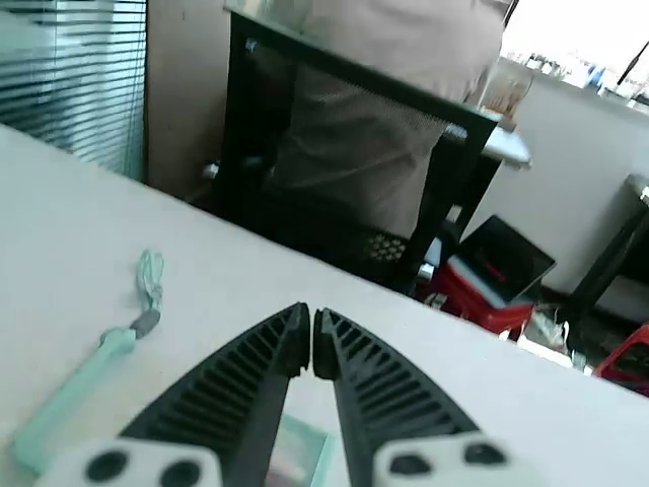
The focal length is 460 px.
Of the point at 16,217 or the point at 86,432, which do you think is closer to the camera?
the point at 86,432

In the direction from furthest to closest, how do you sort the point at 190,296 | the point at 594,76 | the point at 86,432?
the point at 594,76 > the point at 190,296 > the point at 86,432

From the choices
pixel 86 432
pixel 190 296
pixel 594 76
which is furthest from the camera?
pixel 594 76

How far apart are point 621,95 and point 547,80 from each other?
35.8 centimetres

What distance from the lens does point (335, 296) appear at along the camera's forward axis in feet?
1.934

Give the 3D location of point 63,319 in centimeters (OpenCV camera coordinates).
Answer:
(-25.5, 7.0, 42.8)

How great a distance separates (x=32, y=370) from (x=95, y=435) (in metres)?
0.083

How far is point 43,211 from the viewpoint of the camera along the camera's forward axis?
54.1 centimetres

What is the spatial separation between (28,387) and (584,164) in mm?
2544

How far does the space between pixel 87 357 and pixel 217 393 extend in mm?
372

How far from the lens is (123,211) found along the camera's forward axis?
1.936 feet

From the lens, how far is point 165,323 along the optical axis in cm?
46.4

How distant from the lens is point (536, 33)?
220.0cm

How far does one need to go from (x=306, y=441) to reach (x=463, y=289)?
1145mm

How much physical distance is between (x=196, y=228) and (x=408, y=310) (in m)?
0.305

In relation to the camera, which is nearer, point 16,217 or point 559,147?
point 16,217

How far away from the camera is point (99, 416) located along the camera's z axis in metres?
0.364

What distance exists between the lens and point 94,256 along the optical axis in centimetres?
50.8

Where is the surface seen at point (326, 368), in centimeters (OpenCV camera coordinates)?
(-0.3, 3.4, 12.4)

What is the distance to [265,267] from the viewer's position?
0.593m

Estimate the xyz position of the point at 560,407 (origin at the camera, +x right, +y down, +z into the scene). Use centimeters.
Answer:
(27.5, 20.1, 56.5)

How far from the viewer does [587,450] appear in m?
0.524

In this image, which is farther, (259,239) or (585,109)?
(585,109)
